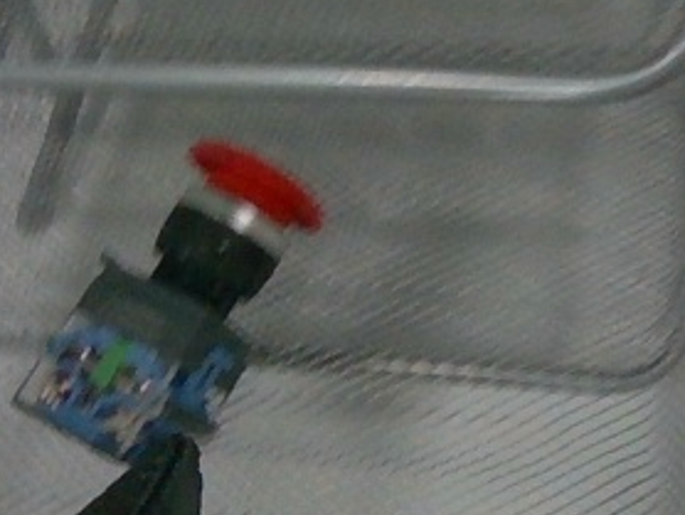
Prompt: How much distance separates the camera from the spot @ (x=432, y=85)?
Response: 202 mm

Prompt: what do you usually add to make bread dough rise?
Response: yeast

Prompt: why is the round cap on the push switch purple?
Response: it isn't purple, the cap is red.

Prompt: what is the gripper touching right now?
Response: its dark fingertip looks to be touching the bottom end of a mushroom-shaped push button switch.

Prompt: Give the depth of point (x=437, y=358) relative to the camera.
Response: 336 mm

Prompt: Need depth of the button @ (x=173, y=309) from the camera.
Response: 239 mm

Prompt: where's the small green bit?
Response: it's on the blue part at the lower end of the switch.

